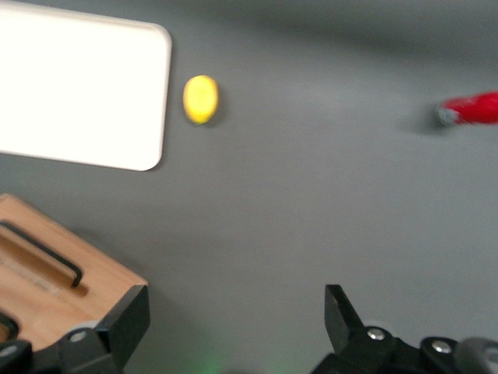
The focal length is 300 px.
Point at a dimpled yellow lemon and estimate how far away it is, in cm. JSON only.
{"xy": [201, 87], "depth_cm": 53.2}
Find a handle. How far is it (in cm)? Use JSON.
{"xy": [4, 224], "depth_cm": 48.2}
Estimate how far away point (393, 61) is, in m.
0.562
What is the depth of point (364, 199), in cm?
61.1
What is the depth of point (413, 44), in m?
0.556
